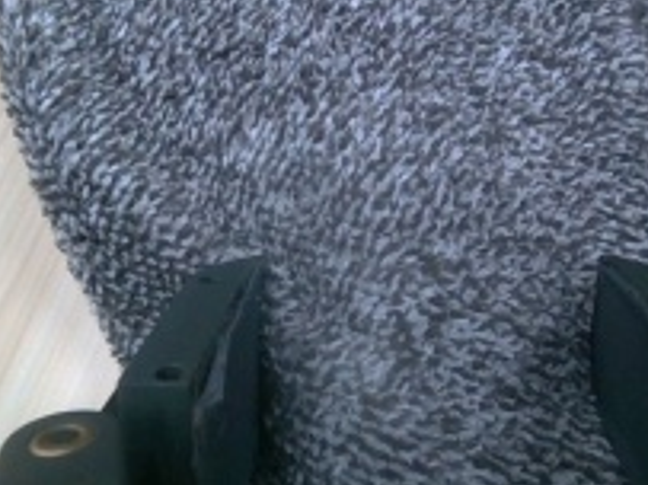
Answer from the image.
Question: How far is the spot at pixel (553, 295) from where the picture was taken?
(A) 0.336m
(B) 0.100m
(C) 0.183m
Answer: (B) 0.100m

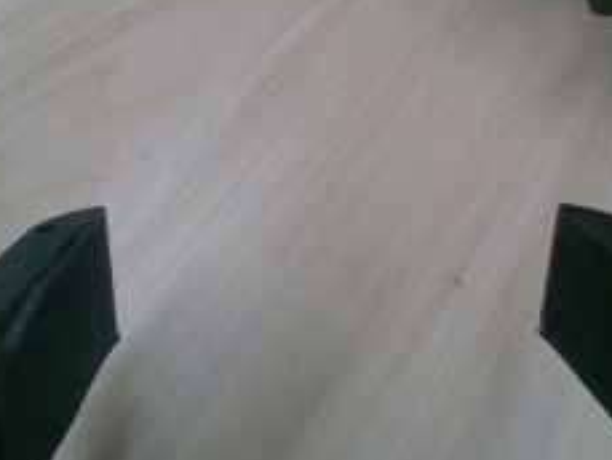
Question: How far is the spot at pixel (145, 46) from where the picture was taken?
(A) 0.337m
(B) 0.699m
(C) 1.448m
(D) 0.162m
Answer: (D) 0.162m

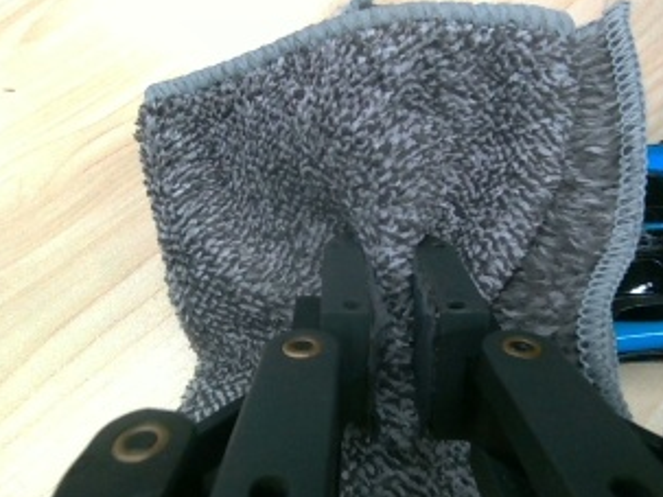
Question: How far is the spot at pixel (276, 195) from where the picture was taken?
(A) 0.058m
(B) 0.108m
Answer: (B) 0.108m

